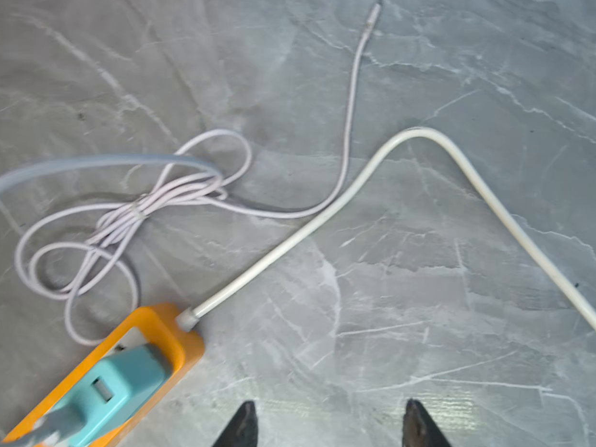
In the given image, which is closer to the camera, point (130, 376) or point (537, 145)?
point (130, 376)

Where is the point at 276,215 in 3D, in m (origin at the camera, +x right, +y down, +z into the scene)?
(-0.015, -0.006, 0.252)

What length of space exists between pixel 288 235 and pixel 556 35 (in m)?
0.273

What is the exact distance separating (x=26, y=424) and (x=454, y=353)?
29.2cm

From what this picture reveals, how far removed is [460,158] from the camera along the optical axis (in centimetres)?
23.3

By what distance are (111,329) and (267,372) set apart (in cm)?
12.4

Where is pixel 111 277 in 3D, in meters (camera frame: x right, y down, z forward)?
(-0.144, 0.040, 0.268)

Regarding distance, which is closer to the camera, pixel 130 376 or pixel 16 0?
pixel 130 376

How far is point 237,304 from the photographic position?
25.0 cm

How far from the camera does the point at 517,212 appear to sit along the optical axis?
9.20 inches

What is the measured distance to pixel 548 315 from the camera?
218mm

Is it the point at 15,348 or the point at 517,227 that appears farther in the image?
the point at 15,348

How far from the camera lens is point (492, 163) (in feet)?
0.798

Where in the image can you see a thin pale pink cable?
(119, 212)

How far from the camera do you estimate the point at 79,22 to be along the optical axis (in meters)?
0.314

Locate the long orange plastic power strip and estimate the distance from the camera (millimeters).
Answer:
(174,347), 221 millimeters

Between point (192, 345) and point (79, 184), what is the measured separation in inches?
6.30

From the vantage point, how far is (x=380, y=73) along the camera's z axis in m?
0.268

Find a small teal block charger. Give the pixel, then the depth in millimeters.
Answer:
[114,387], 179 millimeters

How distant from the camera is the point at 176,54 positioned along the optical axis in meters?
0.296

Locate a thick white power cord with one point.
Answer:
(449, 145)
